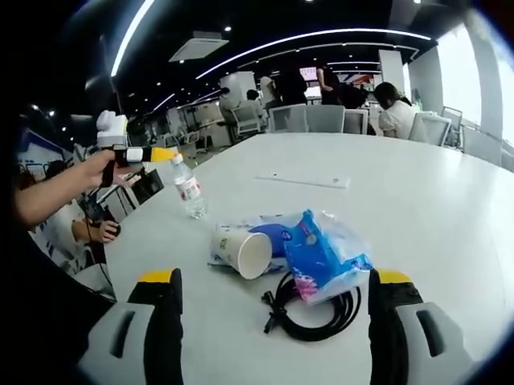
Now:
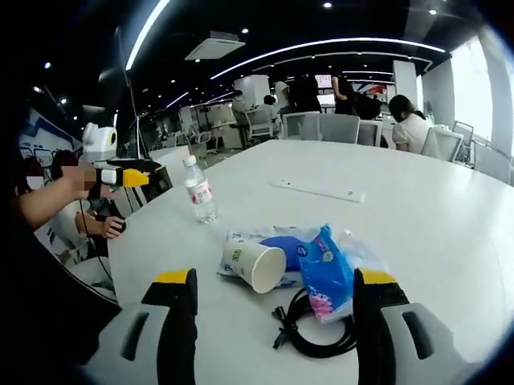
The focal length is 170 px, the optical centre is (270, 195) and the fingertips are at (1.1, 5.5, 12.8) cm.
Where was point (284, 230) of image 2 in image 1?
[271, 218]
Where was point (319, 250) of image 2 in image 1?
[303, 234]
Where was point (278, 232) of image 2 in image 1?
[264, 220]
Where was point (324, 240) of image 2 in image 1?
[307, 223]
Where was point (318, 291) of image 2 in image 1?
[303, 273]
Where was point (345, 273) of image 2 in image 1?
[327, 252]
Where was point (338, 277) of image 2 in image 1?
[321, 258]
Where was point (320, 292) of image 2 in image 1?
[304, 274]
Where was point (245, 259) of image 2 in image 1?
[231, 247]
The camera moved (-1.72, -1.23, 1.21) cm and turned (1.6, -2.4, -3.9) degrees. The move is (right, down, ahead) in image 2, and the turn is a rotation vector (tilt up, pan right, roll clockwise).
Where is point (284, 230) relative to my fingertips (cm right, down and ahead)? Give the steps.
Match in image 1: (271, 218)
Lens distortion: small
Without the rotation = (271, 218) rotated by (-1.6, 2.4, 3.9) degrees = (276, 223)
Parallax in x = 276 - 284 = -8 px, too small to triangulate
Depth ≈ 34.0 cm
Right of the camera = (x - centre x) × depth / focal length = (284 - 270) × 34.0 / 170 = 2.8 cm
Down from the camera = (y - centre y) × depth / focal length = (230 - 195) × 34.0 / 170 = 7.0 cm
Offset = (right, down, depth) - fingertips = (2.8, 7.0, 34.0) - (1.1, 5.5, 12.8) = (1.7, 1.5, 21.2) cm
Between the fingers? no
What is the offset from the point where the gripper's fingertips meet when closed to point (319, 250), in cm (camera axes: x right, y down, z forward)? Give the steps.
Match in image 1: (303, 234)
Lens distortion: too large to triangulate
Depth ≈ 23.8 cm
Right of the camera ≈ 7.3 cm
Down from the camera ≈ 8.2 cm
Offset = (right, down, depth) - fingertips = (7.3, 8.2, 23.8) - (1.1, 5.5, 12.8) = (6.2, 2.7, 11.0) cm
Between the fingers? no
